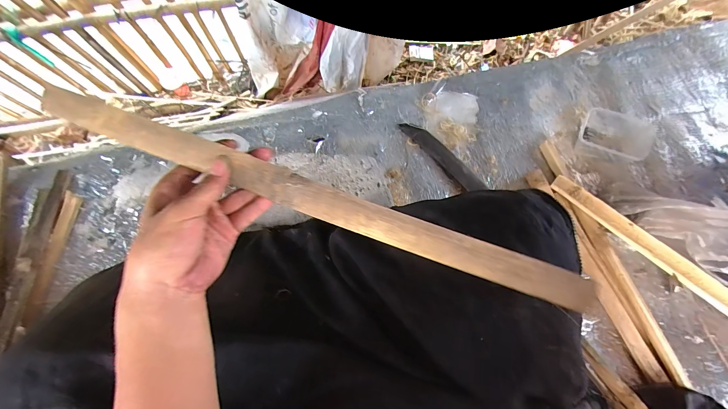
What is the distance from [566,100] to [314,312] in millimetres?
616

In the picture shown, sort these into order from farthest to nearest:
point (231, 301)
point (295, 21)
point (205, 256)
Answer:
point (295, 21)
point (231, 301)
point (205, 256)

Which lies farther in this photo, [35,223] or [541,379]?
[35,223]

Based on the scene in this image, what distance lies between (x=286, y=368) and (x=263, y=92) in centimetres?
117.5

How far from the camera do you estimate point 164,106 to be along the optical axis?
1379 millimetres

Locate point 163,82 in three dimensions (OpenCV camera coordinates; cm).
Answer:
(-87.1, -52.9, 135.6)

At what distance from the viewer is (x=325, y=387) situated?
0.999 feet

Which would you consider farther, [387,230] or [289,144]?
[289,144]

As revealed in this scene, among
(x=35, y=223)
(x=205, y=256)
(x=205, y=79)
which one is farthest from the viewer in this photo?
(x=205, y=79)

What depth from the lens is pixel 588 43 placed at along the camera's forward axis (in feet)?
3.445

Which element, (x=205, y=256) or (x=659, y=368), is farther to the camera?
(x=659, y=368)

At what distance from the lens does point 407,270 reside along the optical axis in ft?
1.108

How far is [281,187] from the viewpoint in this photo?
27.1 cm

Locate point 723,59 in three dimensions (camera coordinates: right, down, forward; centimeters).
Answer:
(70.0, -28.2, 60.6)

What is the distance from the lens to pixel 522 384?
26.2cm

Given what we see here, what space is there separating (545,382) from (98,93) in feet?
6.062

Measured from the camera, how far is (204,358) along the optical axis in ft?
0.873

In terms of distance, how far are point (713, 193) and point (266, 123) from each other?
0.807 meters

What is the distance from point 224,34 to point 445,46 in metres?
0.905

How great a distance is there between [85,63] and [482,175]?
1491 mm

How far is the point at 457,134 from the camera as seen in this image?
0.601 metres

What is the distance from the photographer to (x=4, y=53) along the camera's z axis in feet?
3.769

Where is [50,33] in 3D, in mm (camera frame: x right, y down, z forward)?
(-1131, -618, 1122)
